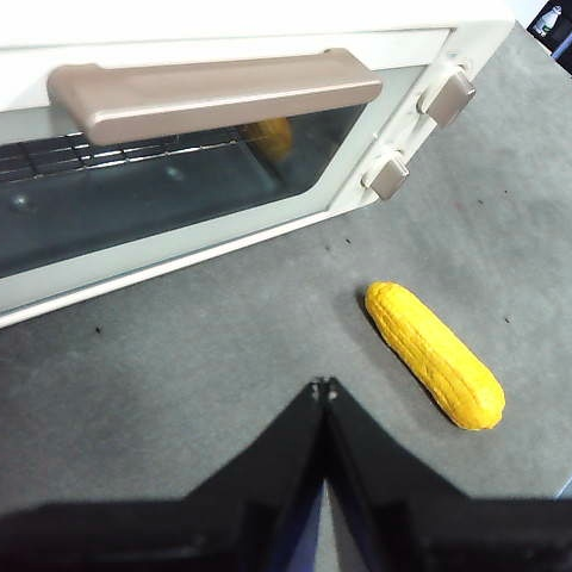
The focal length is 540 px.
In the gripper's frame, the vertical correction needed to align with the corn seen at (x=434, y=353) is 4.5 in down.
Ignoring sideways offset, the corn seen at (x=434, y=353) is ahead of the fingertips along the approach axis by 9.8 in.
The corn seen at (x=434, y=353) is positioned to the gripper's right.
